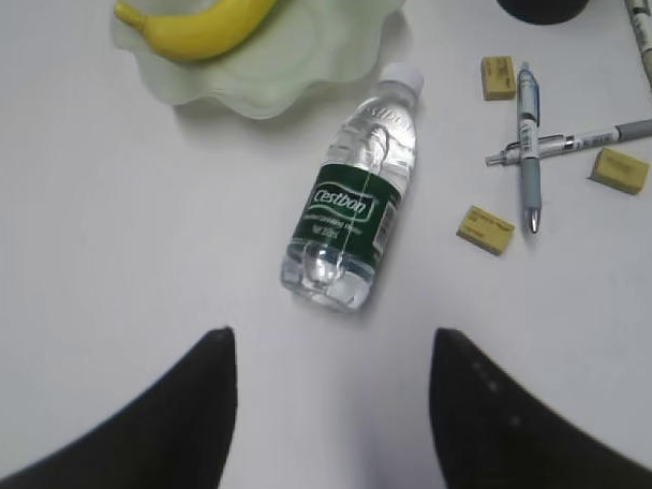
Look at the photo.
**Distance of the surface at 509,474 from camera < 0.099 meters? Answer yes or no.**
Yes

**Distance of the surface at 584,240 from camera < 0.6 meters? Answer yes or no.**
Yes

**Distance of the bottle seen at 352,202 from camera < 0.7 meters? Answer yes or no.**
Yes

**Distance of the surface at 45,452 from camera < 0.2 meters? Answer yes or no.**
No

**Distance of the surface at 289,109 from camera < 0.17 meters? Answer yes or no.**
No

**Distance of the surface at 549,132 from camera < 0.73 meters? Answer yes or no.**
Yes

**Tell me which of the surface at 524,456 and the surface at 311,218 sits nearer to the lens.**
The surface at 524,456

